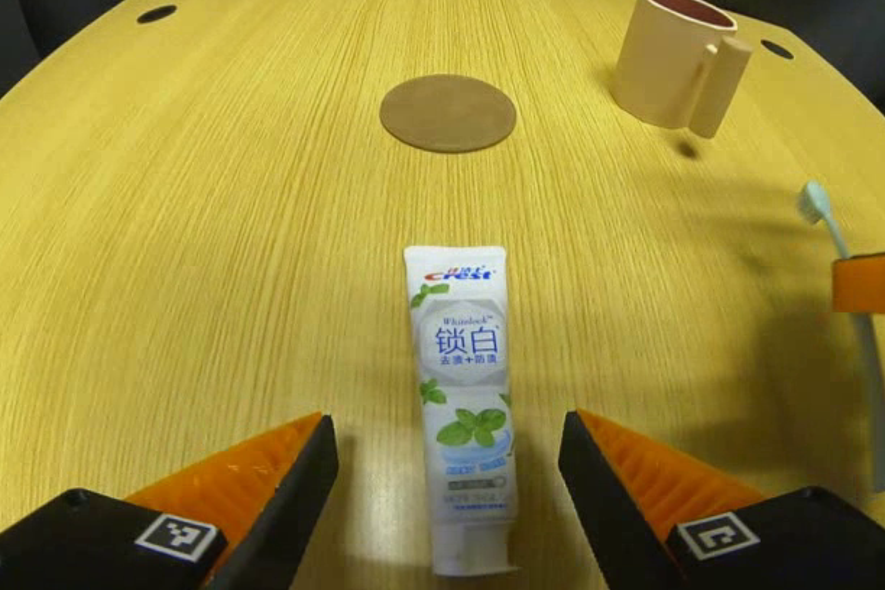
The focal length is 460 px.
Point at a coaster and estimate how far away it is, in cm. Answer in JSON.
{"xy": [449, 113], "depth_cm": 28.8}
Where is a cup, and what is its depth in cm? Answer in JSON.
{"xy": [680, 58], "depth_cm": 25.6}
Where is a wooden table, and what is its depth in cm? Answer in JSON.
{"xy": [142, 261], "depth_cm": 20.2}
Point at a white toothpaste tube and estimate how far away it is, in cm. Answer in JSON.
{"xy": [463, 405], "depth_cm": 15.4}
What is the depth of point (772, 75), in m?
0.411
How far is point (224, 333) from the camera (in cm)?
18.4
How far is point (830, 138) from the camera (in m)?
0.344
